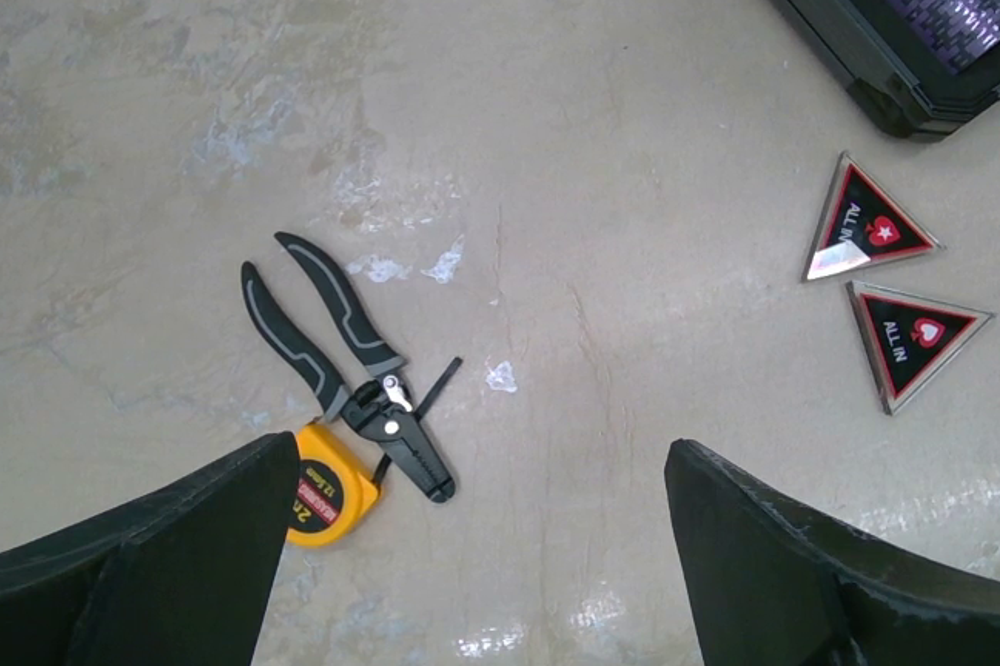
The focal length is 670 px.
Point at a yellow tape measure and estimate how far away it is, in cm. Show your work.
Location: (339, 494)
Edge pixels: (331, 544), (340, 441)
Size in the image = sqrt((340 - 331)^2 + (544 - 441)^2) = 103 px
Actual size ≈ 5.5 cm
Depth = focal length * actual size / size in the image = 670 * 5.5 / 103 = 35.8 cm
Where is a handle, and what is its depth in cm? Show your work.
Location: (367, 344)
Edge pixels: (296, 236), (389, 372)
Size in the image = sqrt((389 - 296)^2 + (372 - 236)^2) = 165 px
Actual size ≈ 9.4 cm
Depth = focal length * actual size / size in the image = 670 * 9.4 / 165 = 38.2 cm
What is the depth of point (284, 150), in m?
0.388
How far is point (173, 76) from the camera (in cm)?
39.9
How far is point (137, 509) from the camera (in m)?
0.097
